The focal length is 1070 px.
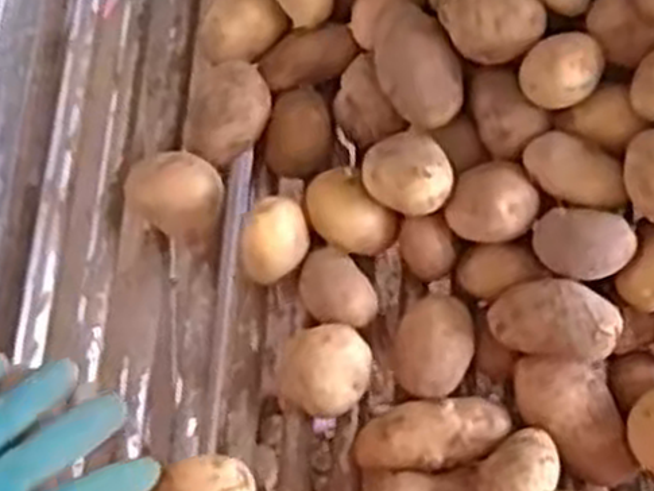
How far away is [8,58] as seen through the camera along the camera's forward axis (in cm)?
65.4

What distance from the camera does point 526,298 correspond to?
1.803ft

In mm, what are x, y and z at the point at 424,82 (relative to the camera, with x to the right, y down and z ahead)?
(53, -88, 582)

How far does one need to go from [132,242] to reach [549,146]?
0.250 m

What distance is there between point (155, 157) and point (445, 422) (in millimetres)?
225

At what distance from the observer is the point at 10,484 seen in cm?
51.2

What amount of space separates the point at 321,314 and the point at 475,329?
0.085 m

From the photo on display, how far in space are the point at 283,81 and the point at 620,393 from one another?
0.880 ft

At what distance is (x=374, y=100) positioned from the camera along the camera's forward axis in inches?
24.81

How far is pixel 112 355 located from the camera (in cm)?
62.3

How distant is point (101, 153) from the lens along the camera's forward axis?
0.667 meters

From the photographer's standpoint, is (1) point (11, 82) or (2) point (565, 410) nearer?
(2) point (565, 410)

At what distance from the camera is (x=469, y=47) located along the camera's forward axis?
0.577 meters

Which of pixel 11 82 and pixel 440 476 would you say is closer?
pixel 440 476

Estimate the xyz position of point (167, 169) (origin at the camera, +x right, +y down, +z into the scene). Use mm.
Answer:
(-87, -42, 617)

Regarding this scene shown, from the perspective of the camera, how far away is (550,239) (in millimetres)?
555

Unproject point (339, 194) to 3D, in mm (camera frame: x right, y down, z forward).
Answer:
(8, -28, 597)

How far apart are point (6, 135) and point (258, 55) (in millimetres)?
151

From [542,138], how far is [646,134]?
0.056 metres

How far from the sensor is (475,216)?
562mm
